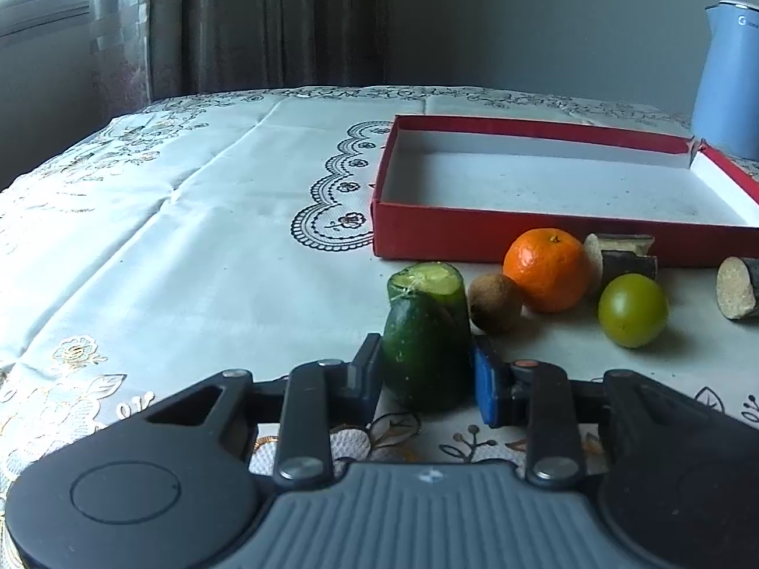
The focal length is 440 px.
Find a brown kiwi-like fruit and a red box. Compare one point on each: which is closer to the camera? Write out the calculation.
Brown kiwi-like fruit: pixel (495, 301), depth ≈ 18.4 cm
Red box: pixel (459, 185), depth ≈ 32.6 cm
Comparison: 18.4 < 32.6
Closer: brown kiwi-like fruit
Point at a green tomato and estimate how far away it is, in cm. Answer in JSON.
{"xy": [631, 306], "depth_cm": 17.3}
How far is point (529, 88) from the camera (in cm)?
122.0
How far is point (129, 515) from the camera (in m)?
0.041
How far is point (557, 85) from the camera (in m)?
1.189
